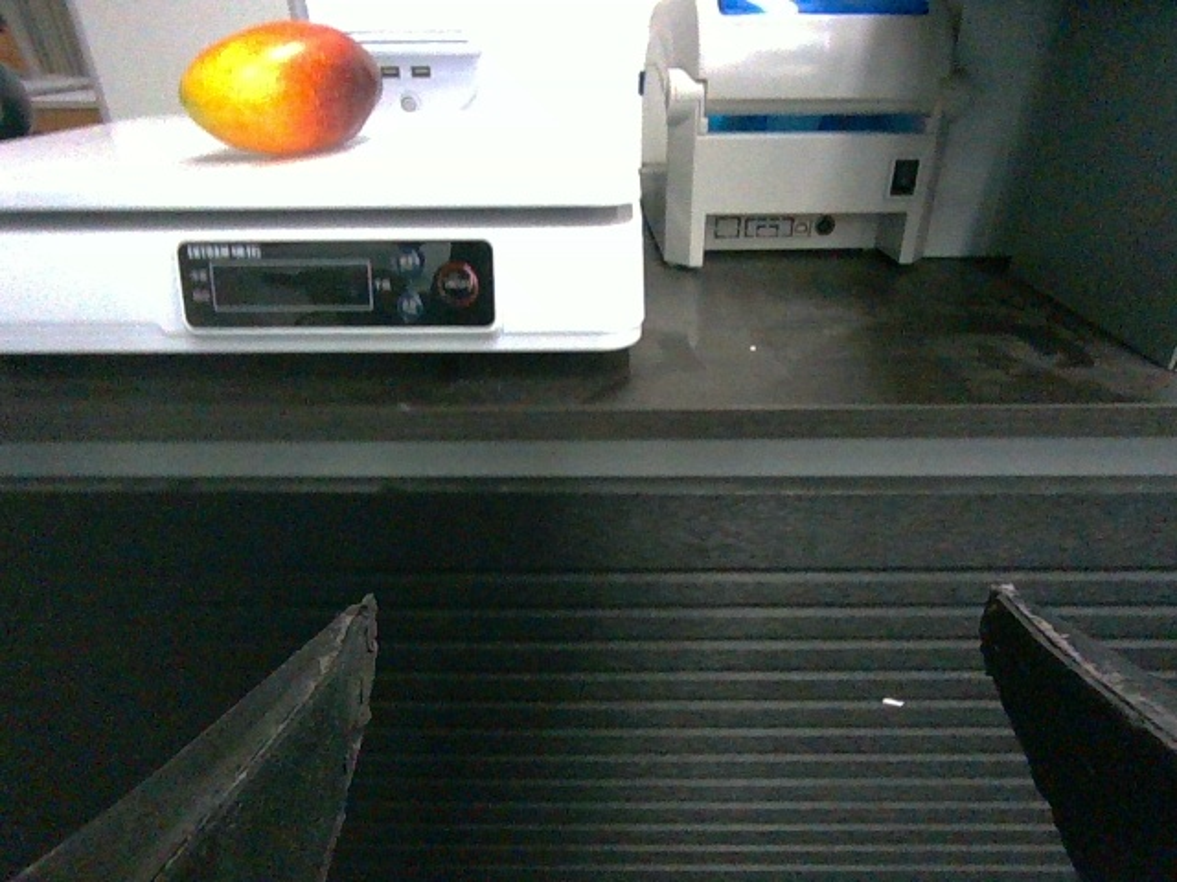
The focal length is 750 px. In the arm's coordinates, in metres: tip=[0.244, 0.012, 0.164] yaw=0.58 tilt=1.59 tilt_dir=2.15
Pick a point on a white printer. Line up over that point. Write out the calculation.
White printer: pixel (800, 131)
Spot straight below the gripper: below the image
Offset right in the image ≈ 0.106 m
Offset up in the image ≈ 0.417 m
Image right, in the arm's axes = (cos(yaw), sin(yaw)) = (cos(0.58), sin(0.58)) = (0.836, 0.548)
Image up, in the arm's axes = (-sin(yaw), cos(yaw)) = (-0.548, 0.836)
Move = offset right × image right + offset up × image up = 0.106 × (0.836, 0.548) + 0.417 × (-0.548, 0.836) = (-0.140, 0.407) m
New position = tip + move = (0.244, 0.012) + (-0.140, 0.407) = (0.104, 0.419) m
Distance to move = √((-0.140)² + 0.407²) = 0.430 m
Lined up to begin with (within 0.02 m)? 0.430 ≥ 0.02, so no
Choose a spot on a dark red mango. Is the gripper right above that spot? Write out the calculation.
Dark red mango: pixel (278, 85)
Spot straight below the gripper: below the image
Offset right in the image ≈ -0.157 m
Offset up in the image ≈ 0.289 m
Image right, in the arm's axes = (cos(yaw), sin(yaw)) = (cos(0.58), sin(0.58)) = (0.836, 0.548)
Image up, in the arm's axes = (-sin(yaw), cos(yaw)) = (-0.548, 0.836)
Move = offset right × image right + offset up × image up = -0.157 × (0.836, 0.548) + 0.289 × (-0.548, 0.836) = (-0.290, 0.156) m
New position = tip + move = (0.244, 0.012) + (-0.290, 0.156) = (-0.046, 0.168) m
Distance to move = √((-0.290)² + 0.156²) = 0.329 m
Lined up (within 0.02 m)? 0.329 ≥ 0.02, so no
